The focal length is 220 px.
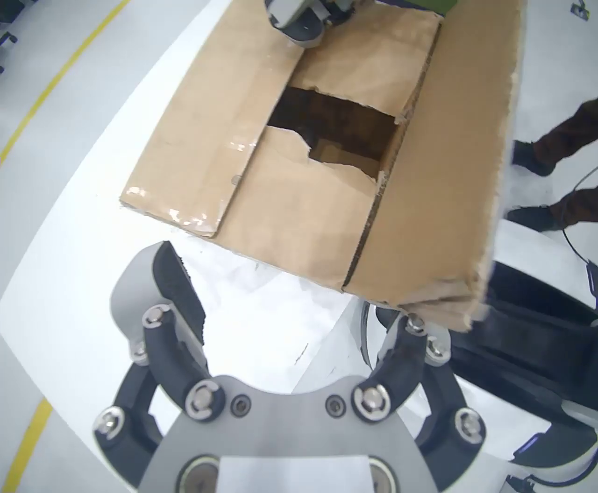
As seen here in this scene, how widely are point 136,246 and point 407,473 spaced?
0.47 metres

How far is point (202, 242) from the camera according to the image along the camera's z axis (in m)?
0.38

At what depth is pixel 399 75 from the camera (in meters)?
0.20

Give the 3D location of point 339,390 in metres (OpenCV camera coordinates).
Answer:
(0.014, 0.040, 0.061)

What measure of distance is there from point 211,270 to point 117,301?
292mm

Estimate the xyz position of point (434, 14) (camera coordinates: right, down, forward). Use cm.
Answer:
(14.3, -23.4, 19.7)

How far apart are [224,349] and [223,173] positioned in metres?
0.27

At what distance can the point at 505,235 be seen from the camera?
578 millimetres

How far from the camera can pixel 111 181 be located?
42.8cm

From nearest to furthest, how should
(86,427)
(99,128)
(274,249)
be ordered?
(274,249) → (86,427) → (99,128)

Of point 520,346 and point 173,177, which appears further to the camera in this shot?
point 520,346

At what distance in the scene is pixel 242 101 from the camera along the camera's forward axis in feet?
0.71

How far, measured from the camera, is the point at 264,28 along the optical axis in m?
0.23

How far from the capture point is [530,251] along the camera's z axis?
0.55m

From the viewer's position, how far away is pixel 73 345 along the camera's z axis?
1.243ft

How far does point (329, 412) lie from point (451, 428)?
0.04 meters

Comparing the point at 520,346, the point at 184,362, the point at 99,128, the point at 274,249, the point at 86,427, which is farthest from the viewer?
the point at 99,128

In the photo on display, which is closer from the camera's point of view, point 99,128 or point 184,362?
point 184,362

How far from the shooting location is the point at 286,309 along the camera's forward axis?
34.2 cm

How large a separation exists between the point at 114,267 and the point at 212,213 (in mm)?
323

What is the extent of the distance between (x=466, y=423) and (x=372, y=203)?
15.2 cm

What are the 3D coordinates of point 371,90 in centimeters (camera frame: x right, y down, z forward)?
(7.6, -14.8, 20.2)
